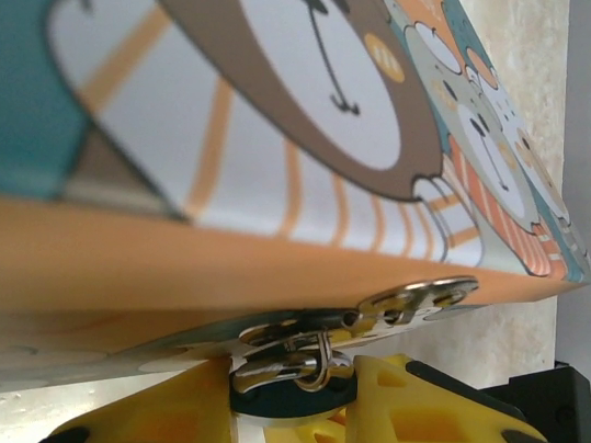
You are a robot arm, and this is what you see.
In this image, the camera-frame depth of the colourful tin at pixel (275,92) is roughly 5 cm.
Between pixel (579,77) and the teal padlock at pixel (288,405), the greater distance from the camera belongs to pixel (579,77).
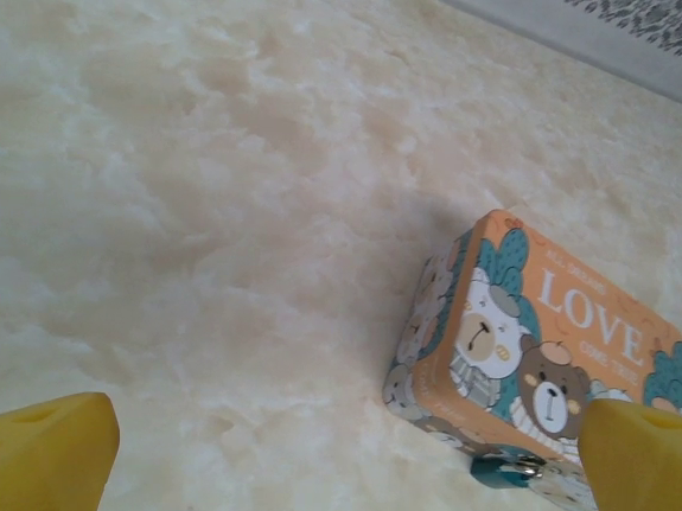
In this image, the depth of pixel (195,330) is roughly 26 cm.
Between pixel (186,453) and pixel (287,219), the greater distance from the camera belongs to pixel (287,219).
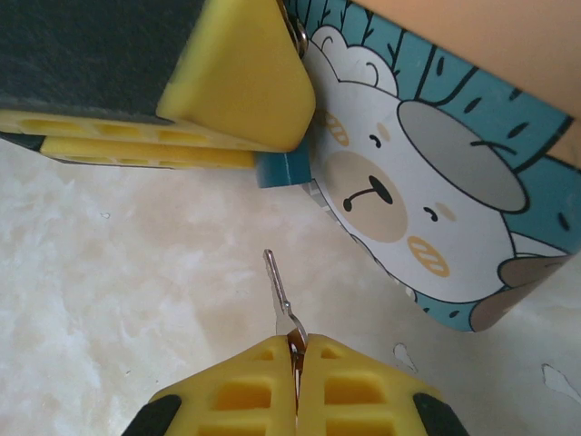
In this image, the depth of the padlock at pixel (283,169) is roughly 9 cm.
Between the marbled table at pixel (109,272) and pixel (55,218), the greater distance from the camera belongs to pixel (55,218).
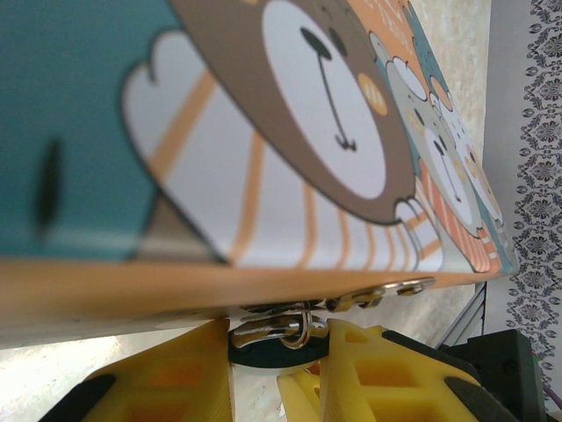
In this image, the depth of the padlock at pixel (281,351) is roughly 8 cm.
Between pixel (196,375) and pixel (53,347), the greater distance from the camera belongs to pixel (53,347).
